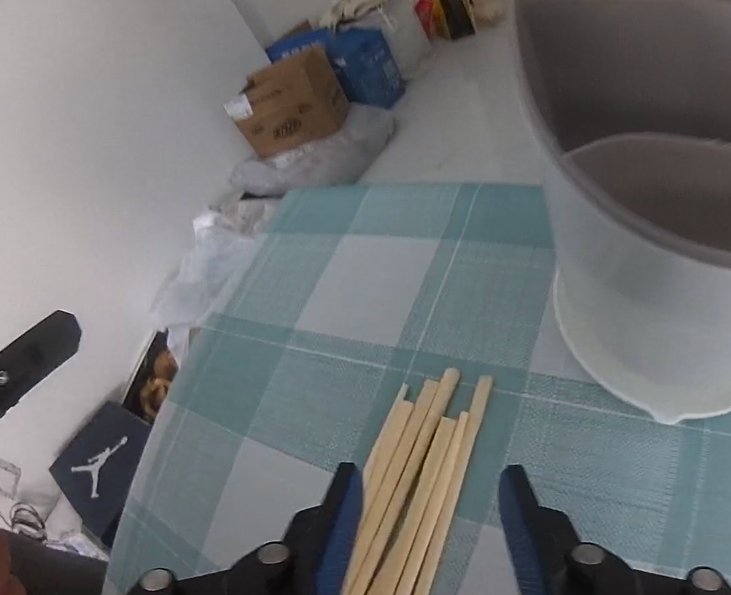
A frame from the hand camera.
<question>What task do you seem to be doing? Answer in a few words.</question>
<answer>Probably putting chopsticks into a holder.</answer>
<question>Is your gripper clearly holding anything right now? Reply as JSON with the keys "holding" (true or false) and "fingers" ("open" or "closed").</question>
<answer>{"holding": false, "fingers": "open"}</answer>
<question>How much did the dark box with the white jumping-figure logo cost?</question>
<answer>I can't tell the price of that box from the photo.</answer>
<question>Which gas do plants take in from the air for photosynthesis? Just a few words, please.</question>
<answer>Carbon dioxide</answer>
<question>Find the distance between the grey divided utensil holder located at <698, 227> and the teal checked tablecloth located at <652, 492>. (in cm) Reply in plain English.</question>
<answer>roughly 10.4 cm</answer>
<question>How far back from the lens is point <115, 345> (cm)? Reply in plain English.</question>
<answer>88.5 cm.</answer>
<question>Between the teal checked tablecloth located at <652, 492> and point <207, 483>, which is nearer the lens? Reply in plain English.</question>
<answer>Should be the teal checked tablecloth located at <652, 492>.</answer>
